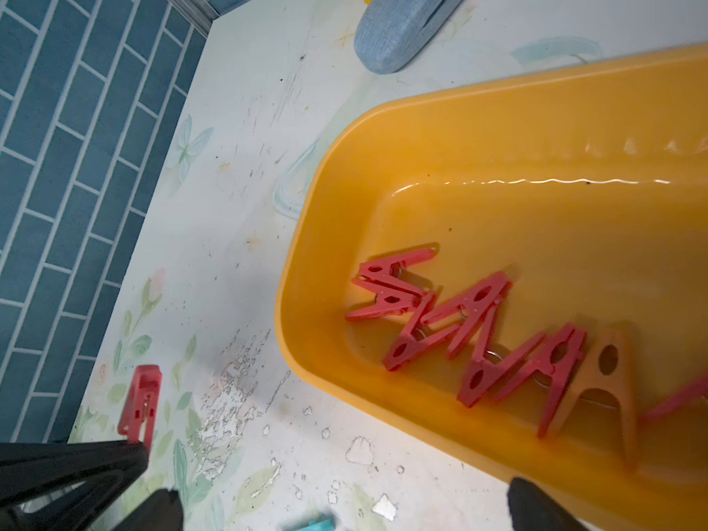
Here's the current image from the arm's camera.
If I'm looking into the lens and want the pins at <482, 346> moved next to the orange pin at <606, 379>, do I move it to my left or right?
left

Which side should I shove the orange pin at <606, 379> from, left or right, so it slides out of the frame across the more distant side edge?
right

